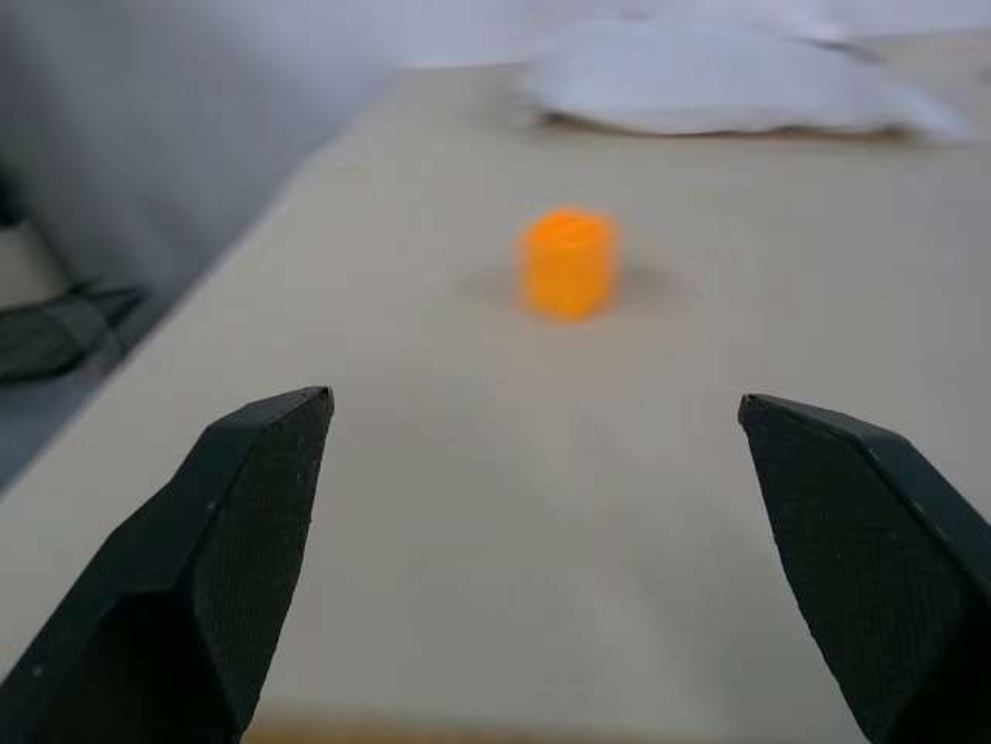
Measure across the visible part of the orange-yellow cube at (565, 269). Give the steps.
Real size ≈ 5.5 cm
Edge pixels: (565, 206), (565, 320)
Apparent size = 320 - 206 = 114 px
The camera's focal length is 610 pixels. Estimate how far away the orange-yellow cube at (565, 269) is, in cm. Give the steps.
Depth = focal length · real size / apparent size = 610 · 5.5 / 114 = 29.4 cm
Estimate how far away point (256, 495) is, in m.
0.072
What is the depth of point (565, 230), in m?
0.286
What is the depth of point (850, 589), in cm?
7.3
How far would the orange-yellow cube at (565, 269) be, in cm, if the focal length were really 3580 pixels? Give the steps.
Depth = focal length · real size / apparent size = 3580 · 5.5 / 114 = 172.7 cm
